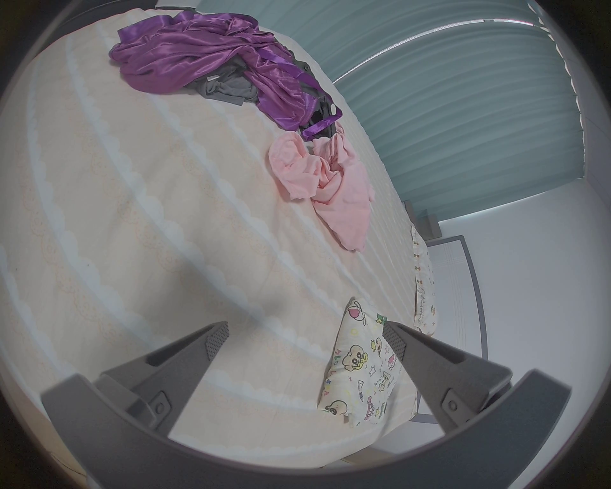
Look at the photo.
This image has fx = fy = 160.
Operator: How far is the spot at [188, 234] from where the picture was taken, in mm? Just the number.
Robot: 133
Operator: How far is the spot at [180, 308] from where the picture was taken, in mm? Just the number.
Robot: 113
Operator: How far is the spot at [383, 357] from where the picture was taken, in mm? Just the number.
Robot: 269
